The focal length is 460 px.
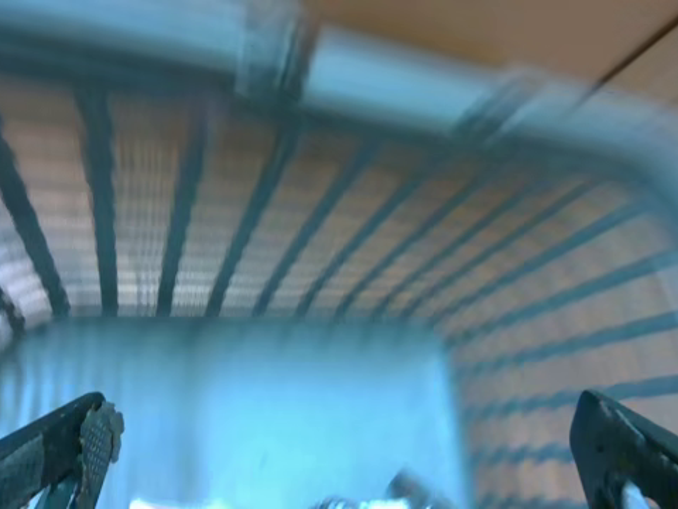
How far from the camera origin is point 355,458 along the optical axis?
0.389 meters

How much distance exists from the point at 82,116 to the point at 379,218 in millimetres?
161

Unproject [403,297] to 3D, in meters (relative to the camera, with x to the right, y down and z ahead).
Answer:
(0.057, 0.038, 0.406)

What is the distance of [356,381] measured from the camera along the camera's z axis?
418 mm

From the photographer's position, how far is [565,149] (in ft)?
0.800

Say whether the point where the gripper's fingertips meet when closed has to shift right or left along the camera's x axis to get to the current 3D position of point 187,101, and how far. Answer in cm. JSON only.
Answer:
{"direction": "left", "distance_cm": 5.6}

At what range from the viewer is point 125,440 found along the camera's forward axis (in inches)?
12.99

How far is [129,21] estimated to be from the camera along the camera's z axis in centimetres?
15.1

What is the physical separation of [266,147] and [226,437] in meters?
0.252

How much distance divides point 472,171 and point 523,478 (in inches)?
9.85

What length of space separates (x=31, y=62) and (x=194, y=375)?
0.884ft

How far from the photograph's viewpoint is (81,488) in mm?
86

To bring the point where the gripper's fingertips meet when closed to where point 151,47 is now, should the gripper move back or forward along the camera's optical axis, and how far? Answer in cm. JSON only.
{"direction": "forward", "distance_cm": 5.8}

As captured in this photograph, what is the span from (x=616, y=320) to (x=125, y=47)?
304 mm

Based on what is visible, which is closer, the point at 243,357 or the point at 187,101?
the point at 187,101

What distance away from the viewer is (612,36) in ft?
1.364

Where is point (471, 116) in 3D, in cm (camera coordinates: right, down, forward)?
(6.3, -6.6, 21.9)

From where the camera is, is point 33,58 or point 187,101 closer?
point 33,58

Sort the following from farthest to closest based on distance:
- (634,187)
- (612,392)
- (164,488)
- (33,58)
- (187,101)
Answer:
(164,488), (612,392), (634,187), (187,101), (33,58)

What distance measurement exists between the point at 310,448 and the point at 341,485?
3.9 centimetres

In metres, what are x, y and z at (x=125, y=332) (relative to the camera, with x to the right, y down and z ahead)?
(-0.164, 0.060, 0.351)

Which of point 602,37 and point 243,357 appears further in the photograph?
point 602,37

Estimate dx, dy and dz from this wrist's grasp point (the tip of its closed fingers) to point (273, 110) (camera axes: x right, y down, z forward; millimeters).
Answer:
(-26, -91, 87)

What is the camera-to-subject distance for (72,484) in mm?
84

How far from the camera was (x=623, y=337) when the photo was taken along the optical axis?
284 millimetres

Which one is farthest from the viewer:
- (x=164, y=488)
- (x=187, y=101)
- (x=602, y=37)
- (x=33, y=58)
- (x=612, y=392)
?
(x=602, y=37)

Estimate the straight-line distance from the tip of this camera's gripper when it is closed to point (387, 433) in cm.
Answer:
34.2
